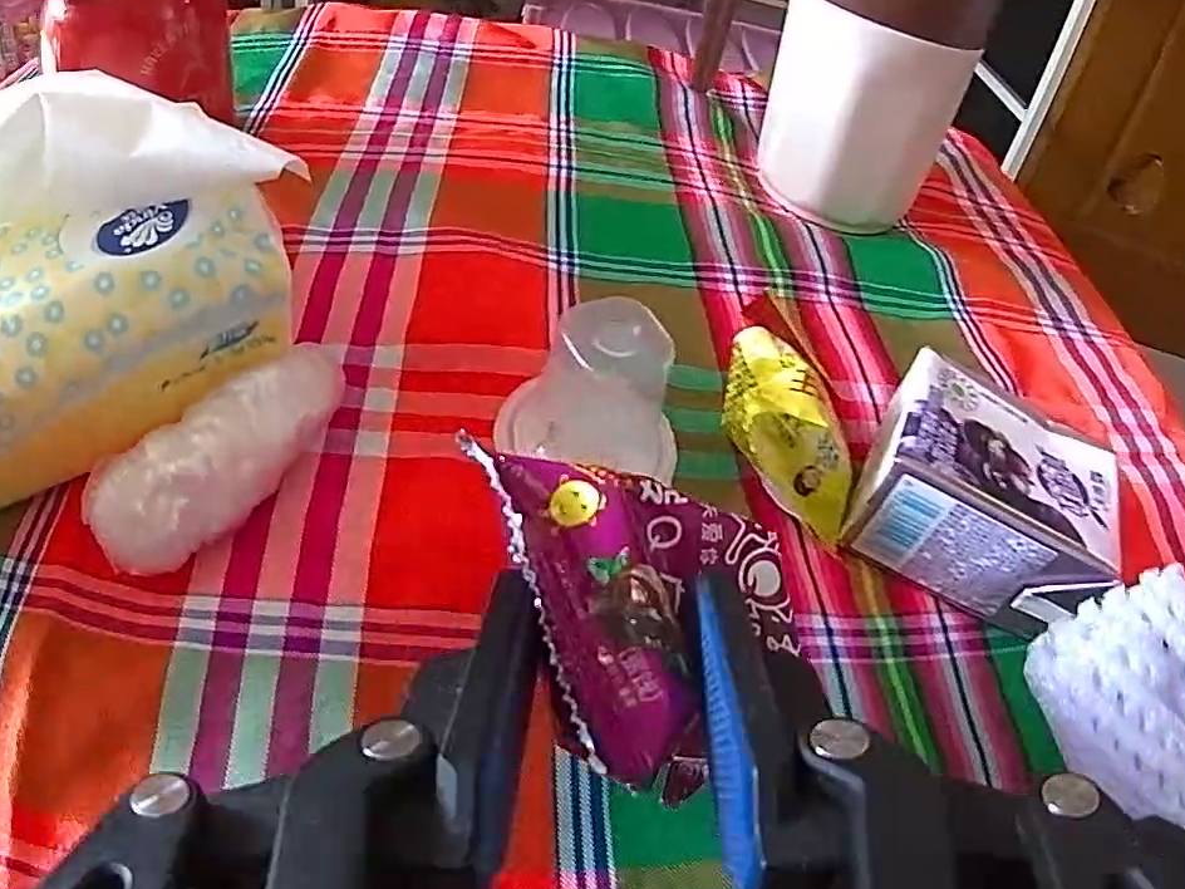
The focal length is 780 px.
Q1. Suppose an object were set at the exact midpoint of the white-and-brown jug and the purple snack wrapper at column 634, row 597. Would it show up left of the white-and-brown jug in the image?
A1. Yes.

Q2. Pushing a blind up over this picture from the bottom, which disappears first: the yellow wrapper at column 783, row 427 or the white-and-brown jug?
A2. The yellow wrapper.

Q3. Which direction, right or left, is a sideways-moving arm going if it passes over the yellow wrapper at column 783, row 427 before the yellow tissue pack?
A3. Left.

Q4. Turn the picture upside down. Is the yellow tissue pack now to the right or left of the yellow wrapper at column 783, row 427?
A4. Right.

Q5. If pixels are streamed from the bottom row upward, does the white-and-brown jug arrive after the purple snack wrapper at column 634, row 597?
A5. Yes.

